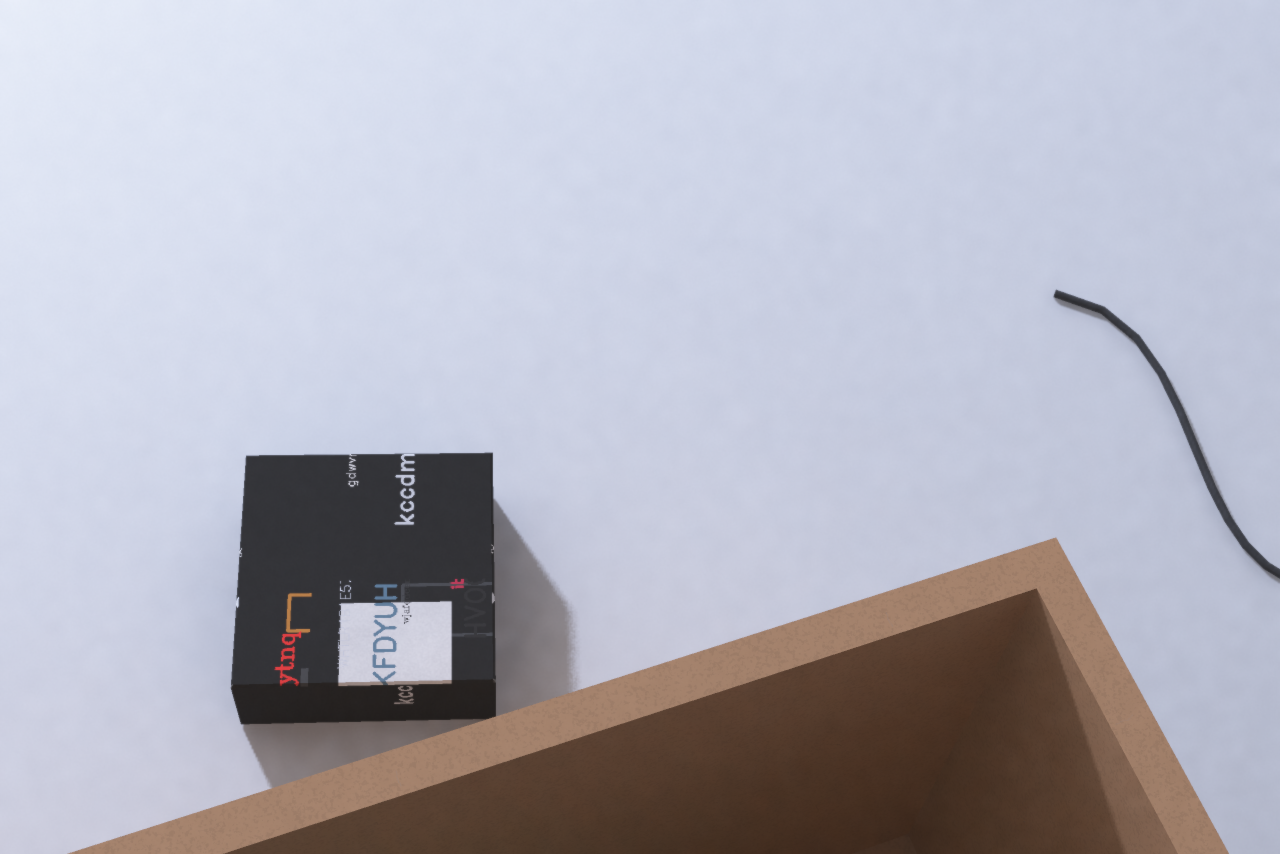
### how far is the spot at pixel (879, 657) from the spot at pixel (737, 735) in real life
About 1.6 in

### What's the depth of the spot at pixel (737, 735) in this frame?
About 18.3 in

### How far into the scene is the box seen at (365, 589), counting from the camera?
About 23.6 in

### the depth at the spot at pixel (1141, 626)?
About 25.3 in

### Checking: how far is the spot at pixel (879, 657) from my camera right now?
About 17.9 in

### Compute the depth of the spot at pixel (821, 361) in camera coordinates.
About 27.2 in

